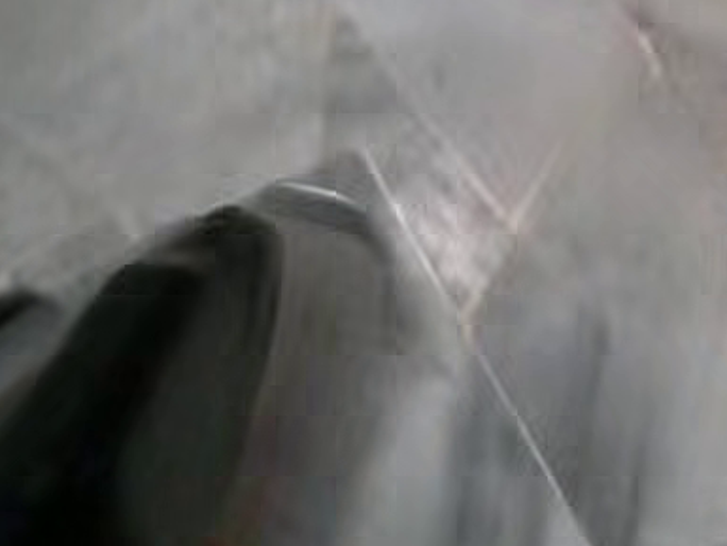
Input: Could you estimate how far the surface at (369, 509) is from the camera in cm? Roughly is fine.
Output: about 65 centimeters
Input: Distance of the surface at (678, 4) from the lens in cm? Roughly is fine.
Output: about 63 centimeters
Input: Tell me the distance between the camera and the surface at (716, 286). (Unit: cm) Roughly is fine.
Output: about 63 centimeters
